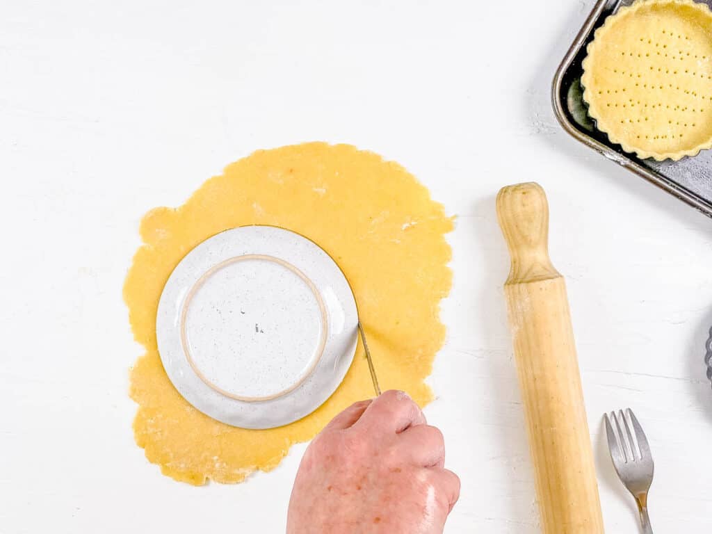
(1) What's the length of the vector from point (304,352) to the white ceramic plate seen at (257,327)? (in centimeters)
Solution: 4.0
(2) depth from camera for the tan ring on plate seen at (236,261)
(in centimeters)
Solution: 64.0
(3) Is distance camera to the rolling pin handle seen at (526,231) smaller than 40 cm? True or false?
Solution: False
